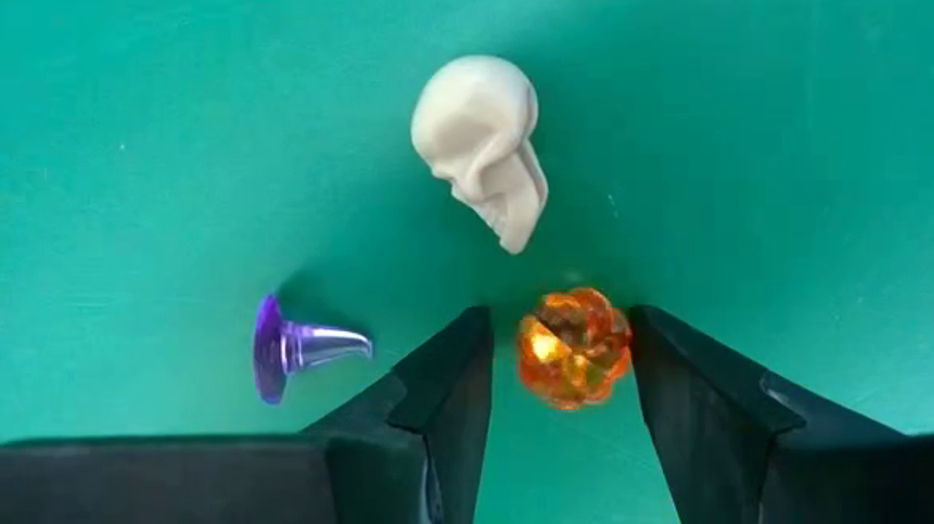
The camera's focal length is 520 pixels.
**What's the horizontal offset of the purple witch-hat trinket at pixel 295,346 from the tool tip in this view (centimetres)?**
left: 5.5 centimetres

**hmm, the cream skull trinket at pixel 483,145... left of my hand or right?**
left

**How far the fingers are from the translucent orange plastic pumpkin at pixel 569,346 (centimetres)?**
0.8 centimetres

